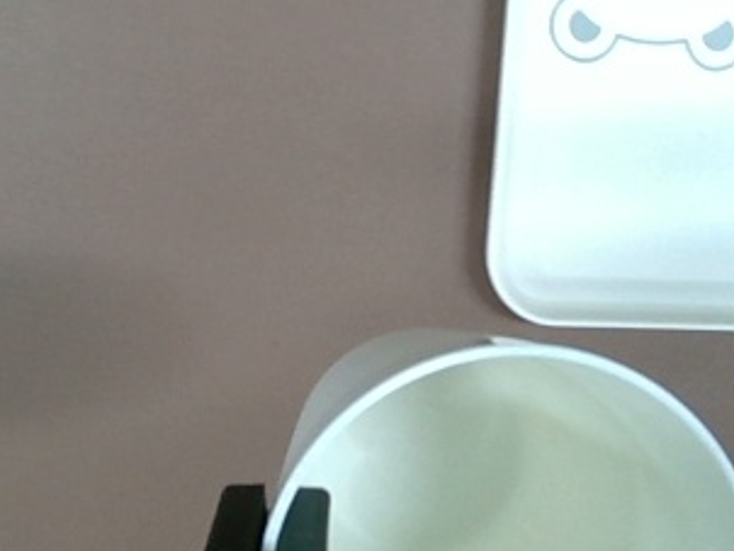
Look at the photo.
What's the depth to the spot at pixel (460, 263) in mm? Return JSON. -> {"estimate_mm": 425}
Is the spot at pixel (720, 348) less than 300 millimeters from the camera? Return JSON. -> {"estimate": false}
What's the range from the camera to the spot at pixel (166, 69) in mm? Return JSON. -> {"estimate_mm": 390}
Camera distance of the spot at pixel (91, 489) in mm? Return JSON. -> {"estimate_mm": 422}
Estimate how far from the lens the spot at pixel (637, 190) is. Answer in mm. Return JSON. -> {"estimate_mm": 426}
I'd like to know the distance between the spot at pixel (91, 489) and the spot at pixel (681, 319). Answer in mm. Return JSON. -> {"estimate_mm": 279}
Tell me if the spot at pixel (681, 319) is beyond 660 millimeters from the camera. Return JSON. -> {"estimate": false}
